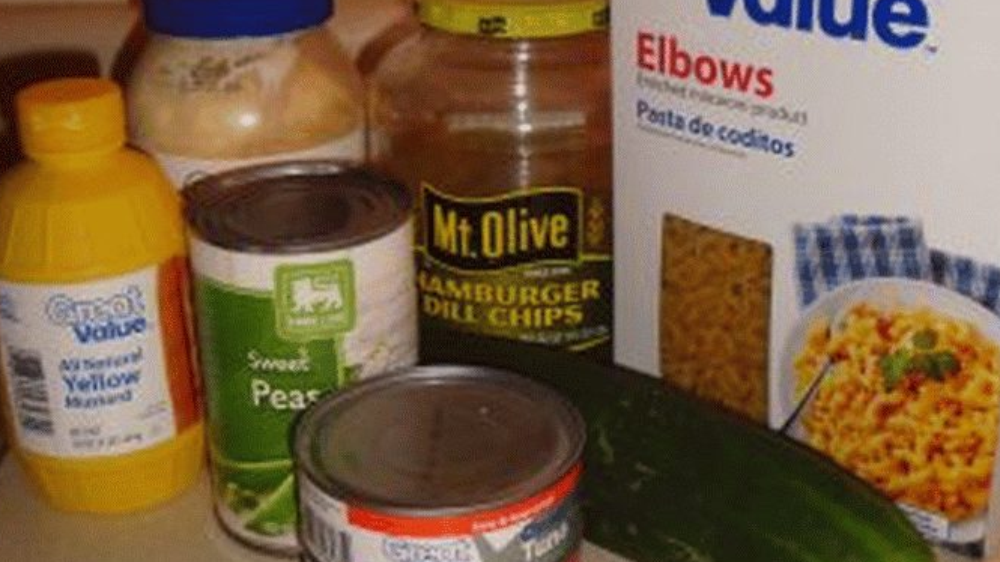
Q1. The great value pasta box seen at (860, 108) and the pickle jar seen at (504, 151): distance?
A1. 15.1 cm

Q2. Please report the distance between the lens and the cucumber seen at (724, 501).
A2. 72.4 cm

